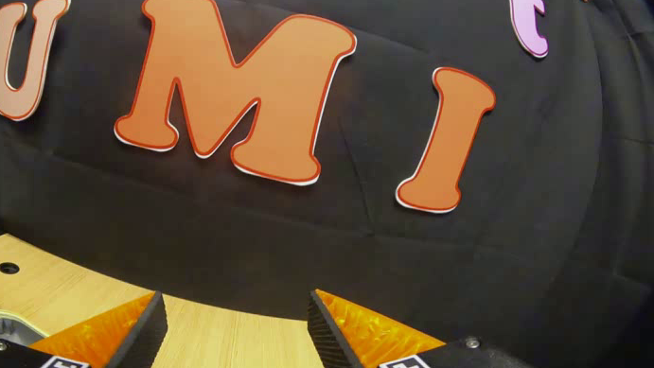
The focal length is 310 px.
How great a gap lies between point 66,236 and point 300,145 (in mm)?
521

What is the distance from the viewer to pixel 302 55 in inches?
15.97

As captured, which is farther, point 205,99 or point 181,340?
point 181,340

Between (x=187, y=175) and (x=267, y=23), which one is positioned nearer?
(x=267, y=23)

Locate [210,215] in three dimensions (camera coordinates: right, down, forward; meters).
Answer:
(-0.190, 0.061, 0.471)

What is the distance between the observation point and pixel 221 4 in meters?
0.359

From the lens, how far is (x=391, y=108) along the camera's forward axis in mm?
461

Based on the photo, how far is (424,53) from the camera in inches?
17.53

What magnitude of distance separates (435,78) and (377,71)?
4.30 inches

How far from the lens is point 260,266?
0.529 metres

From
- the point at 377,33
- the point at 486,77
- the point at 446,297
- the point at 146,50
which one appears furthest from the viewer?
the point at 446,297

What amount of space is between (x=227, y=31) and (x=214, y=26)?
0.075 ft

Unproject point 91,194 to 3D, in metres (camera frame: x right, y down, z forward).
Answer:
(-0.412, 0.030, 0.418)

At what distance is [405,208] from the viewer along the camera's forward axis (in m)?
0.530

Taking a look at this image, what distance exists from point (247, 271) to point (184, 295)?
0.538 feet

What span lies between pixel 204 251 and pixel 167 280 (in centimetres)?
13.1

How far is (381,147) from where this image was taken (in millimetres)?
480

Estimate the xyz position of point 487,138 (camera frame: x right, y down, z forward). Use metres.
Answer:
(0.319, -0.087, 0.520)

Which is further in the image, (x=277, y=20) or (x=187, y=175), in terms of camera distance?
(x=187, y=175)

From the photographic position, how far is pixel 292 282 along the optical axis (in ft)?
1.829

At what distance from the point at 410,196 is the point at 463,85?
0.239 m

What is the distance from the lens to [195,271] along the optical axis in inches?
20.38

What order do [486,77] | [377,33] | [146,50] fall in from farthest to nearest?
[486,77]
[377,33]
[146,50]
